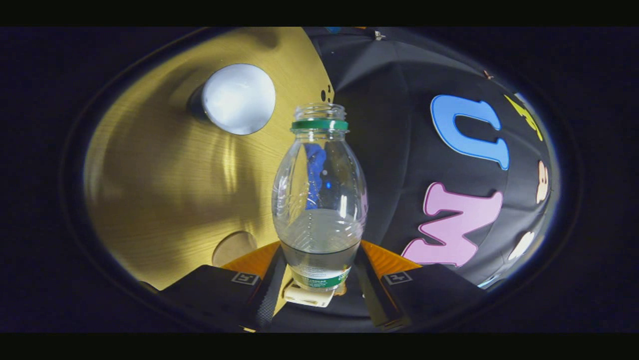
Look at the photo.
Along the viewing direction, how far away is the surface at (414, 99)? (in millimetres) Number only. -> 427
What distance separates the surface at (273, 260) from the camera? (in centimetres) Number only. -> 10.8
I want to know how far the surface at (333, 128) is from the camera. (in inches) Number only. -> 3.3
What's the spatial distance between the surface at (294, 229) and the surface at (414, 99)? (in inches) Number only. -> 25.9
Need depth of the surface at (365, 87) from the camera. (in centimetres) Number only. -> 48.3
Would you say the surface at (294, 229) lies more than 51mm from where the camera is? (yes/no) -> yes
